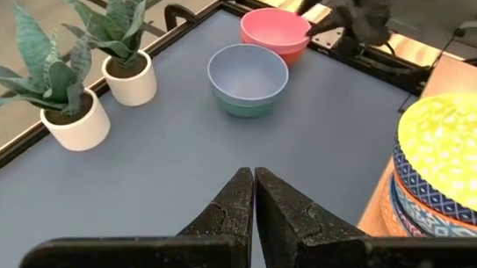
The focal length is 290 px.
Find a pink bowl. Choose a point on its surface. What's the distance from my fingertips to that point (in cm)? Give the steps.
Where the fingertips would meet: at (253, 180), depth: about 11.0 cm
Pink bowl: at (275, 28), depth: about 64.5 cm
Forward = object depth - fingertip depth = 64.5 - 11.0 = 53.5 cm
Right of the fingertips: about 10.1 cm
Down from the fingertips: about -25.2 cm
Total distance = sqrt(forward^2 + right^2 + down^2) = sqrt(53.5^2 + 10.1^2 + (-25.2)^2) = 60.0 cm
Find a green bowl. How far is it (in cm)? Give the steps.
Pixel: (246, 112)
Edge pixels: (219, 104), (269, 111)
Size in the image = sqrt((269 - 219)^2 + (111 - 104)^2) = 50 px
Actual size: about 9.5 cm
Distance from the camera = focal length * actual size / size in the image = 290 * 9.5 / 50 = 55.1 cm
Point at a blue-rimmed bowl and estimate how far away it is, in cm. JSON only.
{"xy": [422, 190], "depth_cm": 21.0}
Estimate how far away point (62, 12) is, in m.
2.405
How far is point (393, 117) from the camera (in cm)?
58.6
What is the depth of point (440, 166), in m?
0.260
